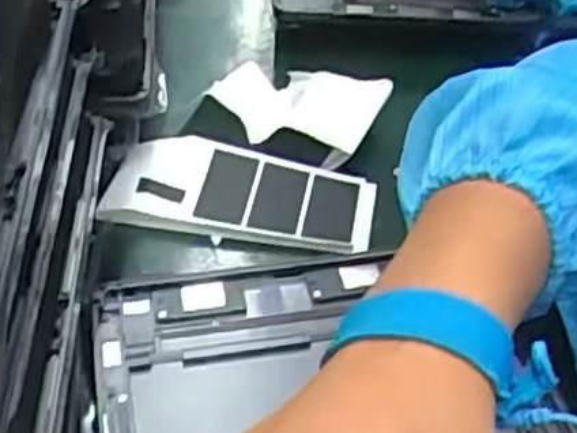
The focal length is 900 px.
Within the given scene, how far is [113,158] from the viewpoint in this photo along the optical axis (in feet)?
1.515

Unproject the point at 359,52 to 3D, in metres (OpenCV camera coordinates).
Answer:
(0.041, -0.095, 0.524)

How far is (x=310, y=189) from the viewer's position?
18.19 inches

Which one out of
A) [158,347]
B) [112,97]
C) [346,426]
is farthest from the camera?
[112,97]

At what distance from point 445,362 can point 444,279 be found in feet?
0.130

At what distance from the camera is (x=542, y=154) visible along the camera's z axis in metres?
0.303

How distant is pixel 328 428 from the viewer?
219mm

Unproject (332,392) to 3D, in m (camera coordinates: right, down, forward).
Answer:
(0.012, 0.046, 0.235)

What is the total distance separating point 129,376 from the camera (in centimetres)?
34.2

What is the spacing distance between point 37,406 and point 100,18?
20.2 cm

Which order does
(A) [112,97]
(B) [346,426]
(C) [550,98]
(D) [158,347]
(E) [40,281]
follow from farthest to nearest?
(A) [112,97] > (D) [158,347] > (C) [550,98] > (E) [40,281] > (B) [346,426]

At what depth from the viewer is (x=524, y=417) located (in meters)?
0.265

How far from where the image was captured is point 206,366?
1.140 ft

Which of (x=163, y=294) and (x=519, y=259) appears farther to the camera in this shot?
(x=163, y=294)

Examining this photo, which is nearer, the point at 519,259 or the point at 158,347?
the point at 519,259

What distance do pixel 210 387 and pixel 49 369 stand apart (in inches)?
3.26

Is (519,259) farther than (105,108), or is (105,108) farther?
(105,108)

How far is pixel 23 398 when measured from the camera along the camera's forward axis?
9.69 inches

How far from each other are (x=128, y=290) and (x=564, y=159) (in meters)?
0.179

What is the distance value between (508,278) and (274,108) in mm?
253

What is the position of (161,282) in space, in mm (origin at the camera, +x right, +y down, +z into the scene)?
(-53, 28, 376)

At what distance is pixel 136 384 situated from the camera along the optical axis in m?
0.341
